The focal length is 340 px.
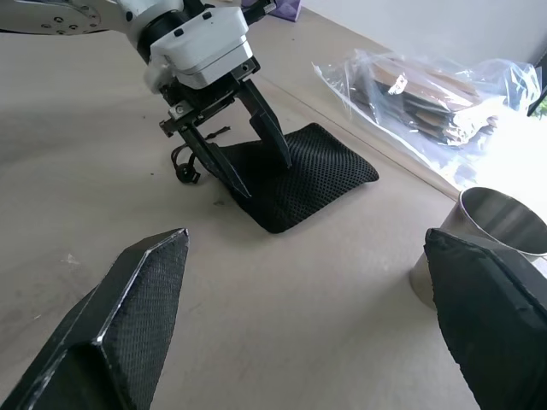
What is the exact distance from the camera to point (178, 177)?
271 millimetres

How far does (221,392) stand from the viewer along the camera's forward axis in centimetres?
16.9

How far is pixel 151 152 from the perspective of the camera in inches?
11.26

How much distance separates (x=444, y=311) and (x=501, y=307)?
0.077 feet

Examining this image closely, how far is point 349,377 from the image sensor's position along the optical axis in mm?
190

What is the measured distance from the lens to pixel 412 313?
231 millimetres

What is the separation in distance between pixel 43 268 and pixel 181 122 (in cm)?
12.7

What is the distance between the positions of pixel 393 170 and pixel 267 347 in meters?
0.242

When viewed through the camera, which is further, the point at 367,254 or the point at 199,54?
the point at 367,254

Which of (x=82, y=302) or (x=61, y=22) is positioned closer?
(x=82, y=302)

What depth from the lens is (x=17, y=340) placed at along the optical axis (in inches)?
6.52

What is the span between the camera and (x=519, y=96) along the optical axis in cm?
50.7

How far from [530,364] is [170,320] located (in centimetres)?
7.8

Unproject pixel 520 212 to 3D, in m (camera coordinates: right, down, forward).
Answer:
(0.168, 0.005, 0.224)

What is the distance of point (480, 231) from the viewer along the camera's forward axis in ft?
0.637

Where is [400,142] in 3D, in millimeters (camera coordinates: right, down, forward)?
(149, -72, 382)

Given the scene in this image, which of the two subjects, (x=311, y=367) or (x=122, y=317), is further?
(x=311, y=367)
